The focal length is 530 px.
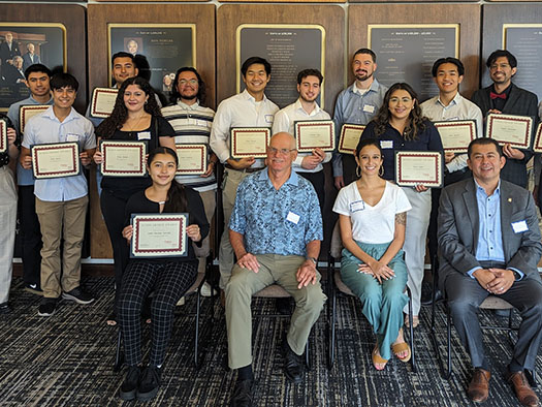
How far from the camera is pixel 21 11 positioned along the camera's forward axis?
5.06 meters

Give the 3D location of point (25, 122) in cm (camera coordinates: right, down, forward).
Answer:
(-211, -70, 456)

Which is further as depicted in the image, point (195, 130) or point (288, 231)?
point (195, 130)

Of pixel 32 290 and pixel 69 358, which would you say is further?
pixel 32 290

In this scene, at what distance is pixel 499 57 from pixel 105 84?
142 inches

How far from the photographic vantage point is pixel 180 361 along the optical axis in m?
3.49

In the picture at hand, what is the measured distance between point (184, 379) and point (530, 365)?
6.74ft

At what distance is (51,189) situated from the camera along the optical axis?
171 inches

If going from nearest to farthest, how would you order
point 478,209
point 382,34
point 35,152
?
point 478,209 → point 35,152 → point 382,34

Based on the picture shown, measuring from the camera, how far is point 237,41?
4990mm

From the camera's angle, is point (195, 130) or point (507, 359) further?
point (195, 130)

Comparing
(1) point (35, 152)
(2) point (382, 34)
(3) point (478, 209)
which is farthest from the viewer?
(2) point (382, 34)

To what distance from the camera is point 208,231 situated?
3546 mm

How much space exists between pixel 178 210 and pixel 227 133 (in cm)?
128

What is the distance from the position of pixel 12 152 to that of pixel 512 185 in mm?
3799

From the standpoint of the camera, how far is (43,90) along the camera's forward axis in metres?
4.73

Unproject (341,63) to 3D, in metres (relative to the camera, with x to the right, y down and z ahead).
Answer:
(0.66, -1.32, 4.96)

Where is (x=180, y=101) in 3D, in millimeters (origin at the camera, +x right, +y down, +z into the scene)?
(-799, -895, 4641)

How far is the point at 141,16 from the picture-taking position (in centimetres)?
501

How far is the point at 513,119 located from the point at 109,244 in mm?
3889

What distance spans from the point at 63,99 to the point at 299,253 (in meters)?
2.37

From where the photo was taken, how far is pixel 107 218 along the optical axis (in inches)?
154

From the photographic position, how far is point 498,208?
3346 mm
